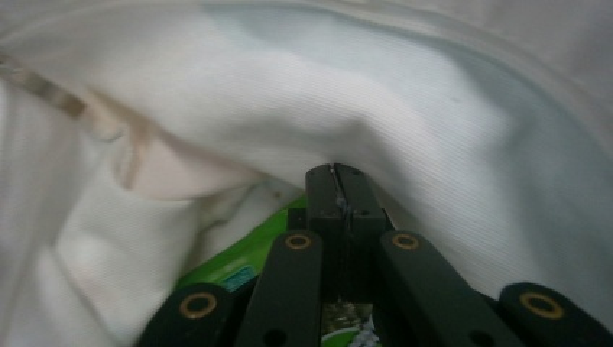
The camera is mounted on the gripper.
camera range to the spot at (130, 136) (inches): 5.0
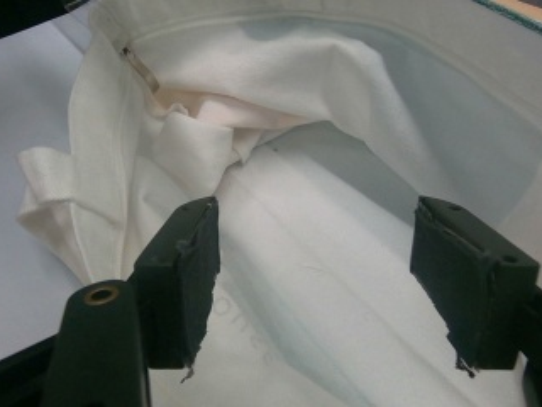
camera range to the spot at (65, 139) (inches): 12.3
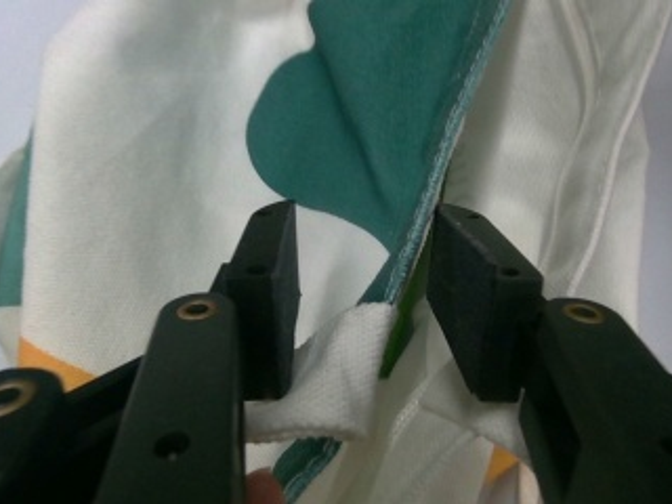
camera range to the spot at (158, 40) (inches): 6.5
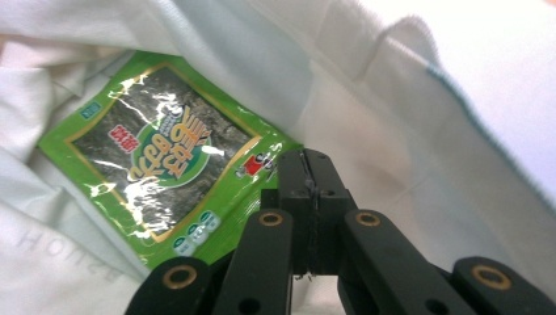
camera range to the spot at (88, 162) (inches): 6.8
